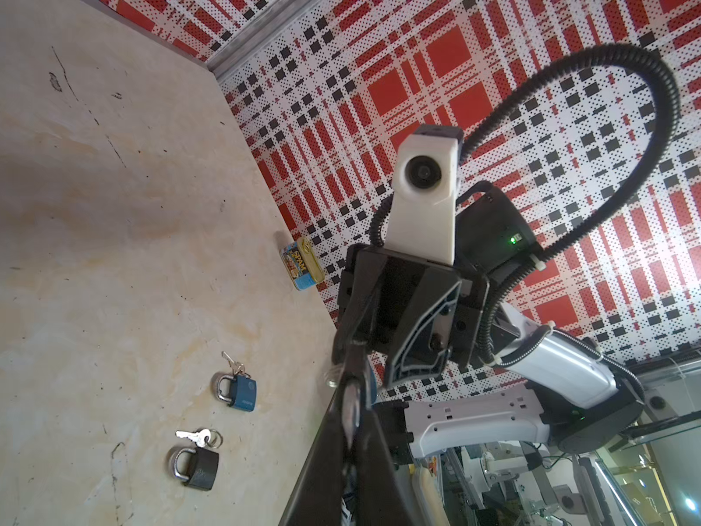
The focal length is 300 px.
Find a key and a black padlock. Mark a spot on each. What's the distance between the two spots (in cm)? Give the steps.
Key: at (200, 437), depth ≈ 32.2 cm
Black padlock: at (203, 463), depth ≈ 30.5 cm
Difference in the image plane ≈ 1.9 cm
Depth difference = 32.2 − 30.5 = 1.7 cm
Total distance = √(difference in the image plane² + depth difference²) = √(1.9² + 1.7²) = 2.5 cm
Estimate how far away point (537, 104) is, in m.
0.605
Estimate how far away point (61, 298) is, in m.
0.261
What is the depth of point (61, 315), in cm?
25.8
